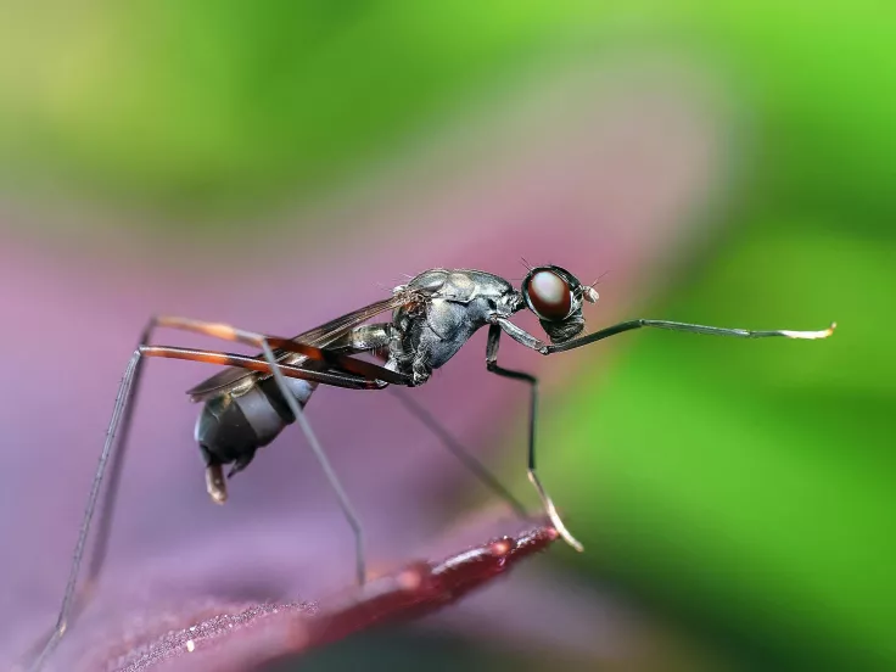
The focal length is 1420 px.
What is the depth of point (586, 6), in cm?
3.1
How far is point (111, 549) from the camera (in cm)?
2.4
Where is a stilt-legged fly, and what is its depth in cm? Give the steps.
Location: (331, 363)
Opposite edges: (100, 466), (830, 326)
Size in pixels = √((830 - 100)² + (466 - 326)²) = 743 px
Actual size ≈ 1.5 cm
Depth = focal length × actual size / size in pixels = 1420 × 1.5 / 743 = 2.9 cm
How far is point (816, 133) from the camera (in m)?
0.027
